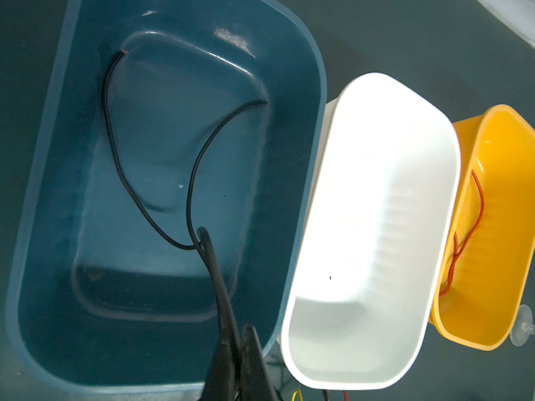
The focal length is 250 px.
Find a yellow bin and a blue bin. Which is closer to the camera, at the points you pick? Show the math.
Yellow bin: at (503, 148), depth ≈ 31.5 cm
Blue bin: at (112, 326), depth ≈ 18.4 cm
Compare the depths: 18.4 < 31.5
Closer to the camera: blue bin
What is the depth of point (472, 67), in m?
0.342
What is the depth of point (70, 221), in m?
0.174
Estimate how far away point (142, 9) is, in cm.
17.2
